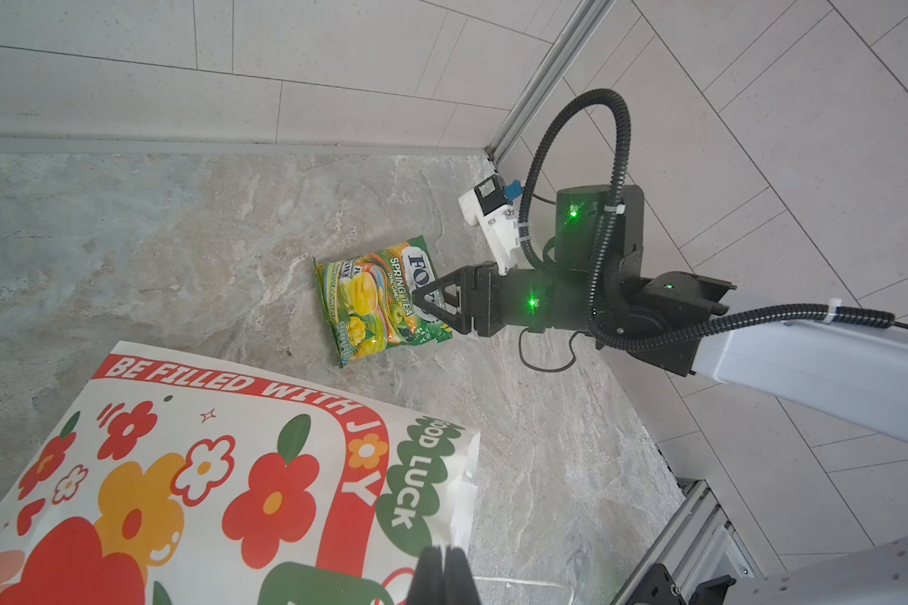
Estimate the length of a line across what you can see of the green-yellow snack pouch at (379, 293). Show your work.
Physical span ≈ 11.4 cm
Opposite edges: (369, 254), (393, 347)
Span in pixels = √((393 - 369)² + (347 - 254)²) = 96 px
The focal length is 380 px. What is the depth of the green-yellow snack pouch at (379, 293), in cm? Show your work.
Distance = focal length · physical span / span in pixels = 380 · 11.4 / 96 = 45.1 cm
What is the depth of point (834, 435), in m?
0.539
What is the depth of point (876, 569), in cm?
27.7
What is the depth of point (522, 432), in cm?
53.2
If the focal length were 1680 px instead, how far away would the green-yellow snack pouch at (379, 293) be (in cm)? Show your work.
Distance = focal length · physical span / span in pixels = 1680 · 11.4 / 96 = 199.5 cm
